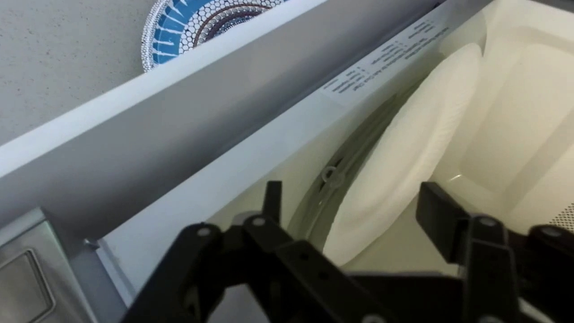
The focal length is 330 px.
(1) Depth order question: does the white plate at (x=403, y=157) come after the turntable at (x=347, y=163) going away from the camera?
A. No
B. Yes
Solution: B
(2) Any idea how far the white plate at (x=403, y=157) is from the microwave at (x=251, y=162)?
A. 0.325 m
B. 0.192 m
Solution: B
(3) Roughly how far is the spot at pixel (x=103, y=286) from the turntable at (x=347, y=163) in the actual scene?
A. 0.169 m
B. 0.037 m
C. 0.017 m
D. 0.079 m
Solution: A
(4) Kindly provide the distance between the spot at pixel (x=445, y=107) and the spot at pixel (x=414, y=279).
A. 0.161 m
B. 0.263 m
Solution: B
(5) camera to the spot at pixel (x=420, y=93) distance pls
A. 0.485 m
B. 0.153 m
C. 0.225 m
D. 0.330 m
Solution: C
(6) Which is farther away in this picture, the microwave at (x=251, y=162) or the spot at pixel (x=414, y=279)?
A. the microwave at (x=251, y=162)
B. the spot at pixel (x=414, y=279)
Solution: A
